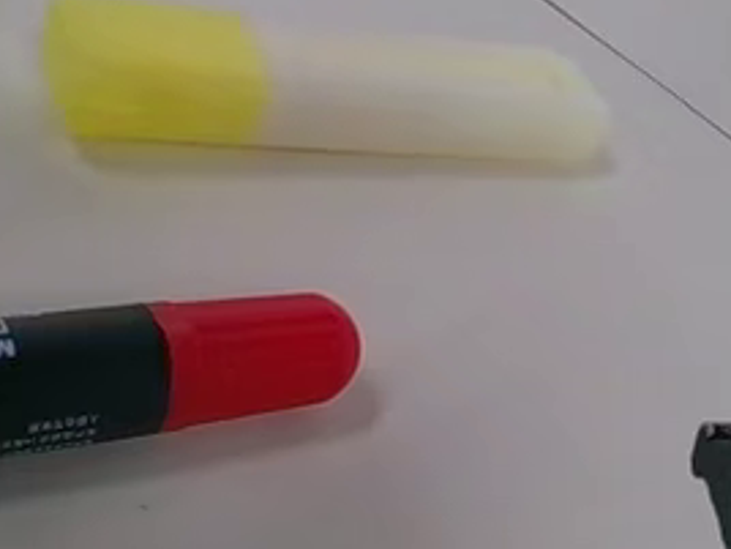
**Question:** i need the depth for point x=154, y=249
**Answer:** 17 cm.

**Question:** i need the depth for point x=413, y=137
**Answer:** 21 cm.

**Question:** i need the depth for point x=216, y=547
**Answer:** 13 cm.

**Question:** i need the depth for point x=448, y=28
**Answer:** 25 cm.

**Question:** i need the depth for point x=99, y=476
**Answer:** 14 cm.

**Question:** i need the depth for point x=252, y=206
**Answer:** 18 cm.

